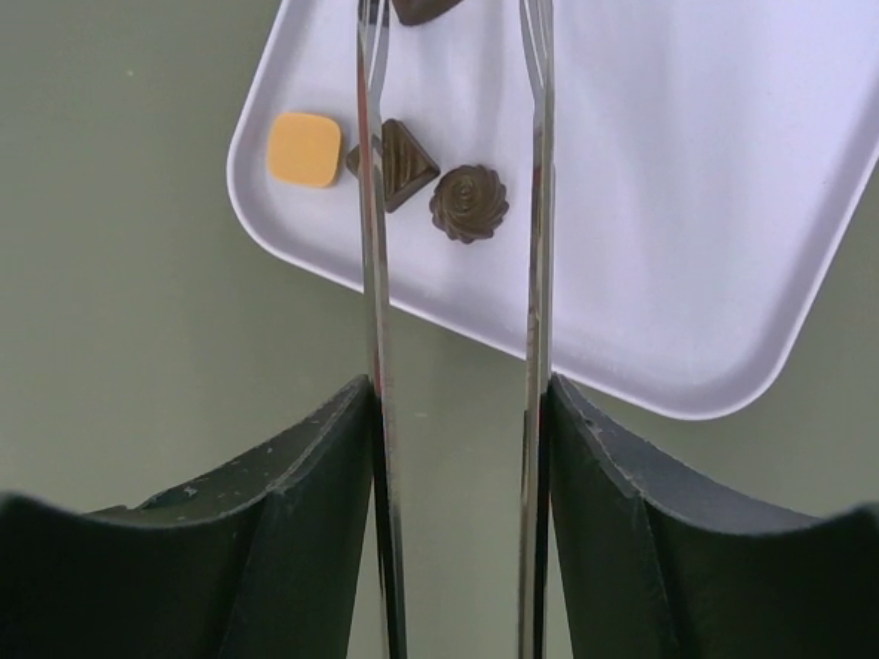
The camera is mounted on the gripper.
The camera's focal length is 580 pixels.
[request] Should the end effector go left or right so it's aligned with the dark chocolate at pixel <410, 168>?
[reply] Left.
[request] depth from camera for the dark chocolate at pixel <410, 168>
A rough figure will do.
[reply] About 21 centimetres.
[request] how far till the fingertips are even with the tray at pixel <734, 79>
A rough figure will do.
[reply] About 12 centimetres.
[request] If the gripper were to line up with the tray, would it shift left or right?
[reply] Right.
